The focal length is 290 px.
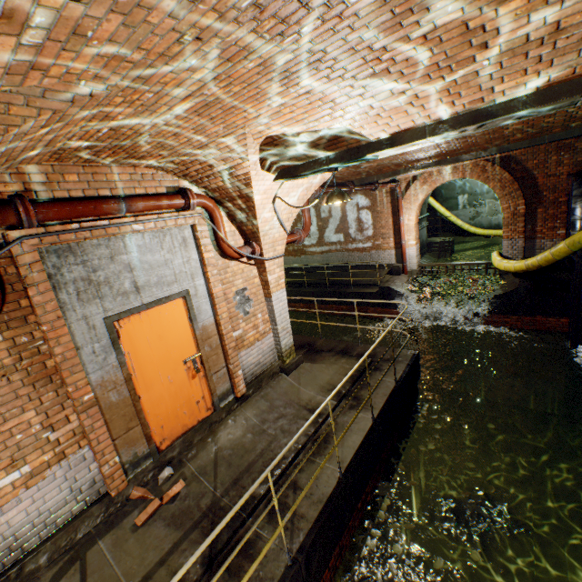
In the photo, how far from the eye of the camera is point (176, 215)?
435 centimetres

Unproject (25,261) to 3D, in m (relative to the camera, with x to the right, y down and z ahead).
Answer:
(-2.76, -0.31, 3.02)

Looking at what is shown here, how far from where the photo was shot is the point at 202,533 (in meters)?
3.65

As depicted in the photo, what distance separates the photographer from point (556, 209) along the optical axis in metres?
10.0

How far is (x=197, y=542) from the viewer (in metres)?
3.55

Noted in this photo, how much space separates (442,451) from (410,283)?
647cm

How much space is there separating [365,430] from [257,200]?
4.29 metres

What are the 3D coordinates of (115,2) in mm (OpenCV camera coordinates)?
(-753, -1235, 1245)

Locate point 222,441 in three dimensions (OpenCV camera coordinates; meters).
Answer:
(-1.14, 2.50, 4.83)

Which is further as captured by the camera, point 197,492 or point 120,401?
point 197,492

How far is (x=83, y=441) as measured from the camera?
3.60 metres

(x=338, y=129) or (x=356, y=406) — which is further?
(x=356, y=406)

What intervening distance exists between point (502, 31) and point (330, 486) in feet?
16.6

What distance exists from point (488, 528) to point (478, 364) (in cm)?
514

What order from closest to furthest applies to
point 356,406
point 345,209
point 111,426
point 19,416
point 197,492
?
point 19,416 → point 111,426 → point 197,492 → point 356,406 → point 345,209

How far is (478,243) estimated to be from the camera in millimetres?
18703

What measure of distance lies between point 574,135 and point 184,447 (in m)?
9.49

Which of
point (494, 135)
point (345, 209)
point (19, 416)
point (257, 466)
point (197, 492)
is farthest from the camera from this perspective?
point (345, 209)

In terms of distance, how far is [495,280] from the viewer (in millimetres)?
11289

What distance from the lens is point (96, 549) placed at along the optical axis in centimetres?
343

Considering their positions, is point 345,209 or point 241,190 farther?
point 345,209

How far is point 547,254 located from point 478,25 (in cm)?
918

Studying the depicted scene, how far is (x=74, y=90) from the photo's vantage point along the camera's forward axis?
1846 millimetres
